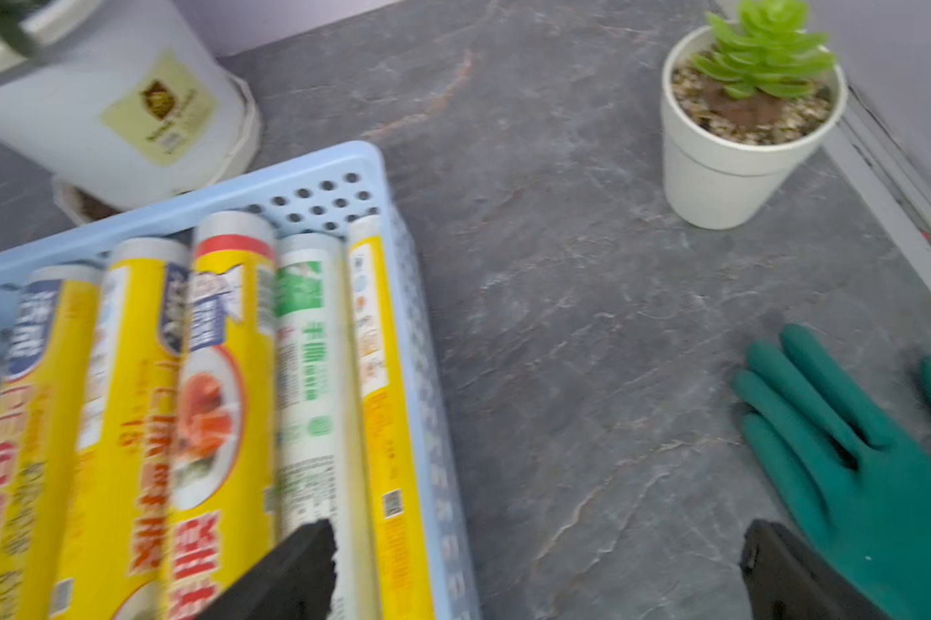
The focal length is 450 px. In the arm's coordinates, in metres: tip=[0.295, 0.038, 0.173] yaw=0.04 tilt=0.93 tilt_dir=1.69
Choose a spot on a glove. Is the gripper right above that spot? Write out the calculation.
Glove: pixel (928, 518)
Going straight down, the gripper lands at: (567, 548)
Error right in the picture ~ 0.170 m
Error up in the picture ~ 0.012 m
Picture right, in the arm's axes = (cos(yaw), sin(yaw)) = (cos(0.04), sin(0.04)) = (0.999, 0.040)
Picture up, in the arm's axes = (-sin(yaw), cos(yaw)) = (-0.040, 0.999)
Move = error right * picture right + error up * picture up = 0.170 * (0.999, 0.040) + 0.012 * (-0.040, 0.999) = (0.169, 0.019) m
Goal = tip + move = (0.295, 0.038) + (0.169, 0.019) = (0.464, 0.057) m
Distance to move = sqrt(0.169**2 + 0.019**2) = 0.170 m
Lined up (within 0.02 m)? 0.170 >= 0.02, so no
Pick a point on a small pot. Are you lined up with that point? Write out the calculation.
Small pot: pixel (736, 160)
Going straight down, the gripper lands at: (567, 548)
Error right in the picture ~ 0.096 m
Error up in the picture ~ 0.169 m
Picture right, in the arm's axes = (cos(yaw), sin(yaw)) = (cos(0.04), sin(0.04)) = (0.999, 0.040)
Picture up, in the arm's axes = (-sin(yaw), cos(yaw)) = (-0.040, 0.999)
Move = error right * picture right + error up * picture up = 0.096 * (0.999, 0.040) + 0.169 * (-0.040, 0.999) = (0.089, 0.173) m
Goal = tip + move = (0.295, 0.038) + (0.089, 0.173) = (0.384, 0.211) m
Distance to move = sqrt(0.089**2 + 0.173**2) = 0.195 m
Lined up (within 0.02 m)? 0.195 >= 0.02, so no
